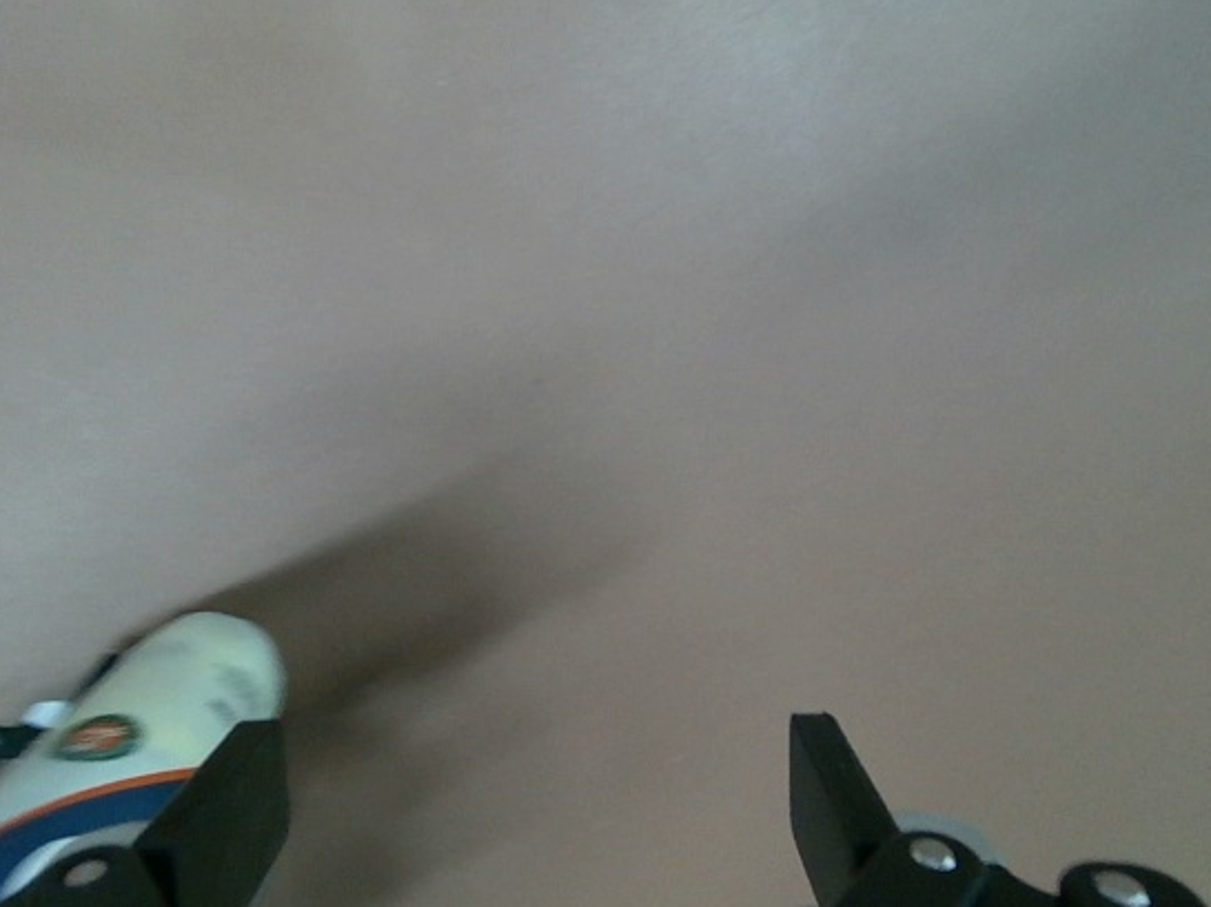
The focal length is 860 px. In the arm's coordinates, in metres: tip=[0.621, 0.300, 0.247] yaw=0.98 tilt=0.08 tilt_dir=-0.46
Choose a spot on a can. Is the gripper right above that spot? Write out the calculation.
Can: pixel (149, 715)
Going straight down, the gripper lands at: (561, 445)
Gap right in the picture ≈ -0.153 m
Gap up in the picture ≈ -0.077 m
Picture right, in the arm's axes = (cos(yaw), sin(yaw)) = (cos(0.98), sin(0.98)) = (0.557, 0.830)
Picture up, in the arm's axes = (-sin(yaw), cos(yaw)) = (-0.830, 0.557)
Move = gap right × picture right + gap up × picture up = -0.153 × (0.557, 0.830) + (-0.077) × (-0.830, 0.557) = (-0.021, -0.170) m
Goal = tip + move = (0.621, 0.300) + (-0.021, -0.170) = (0.600, 0.130) m
Length of the move = √((-0.021)² + (-0.170)²) = 0.171 m
Lined up (within 0.02 m)? 0.171 ≥ 0.02, so no
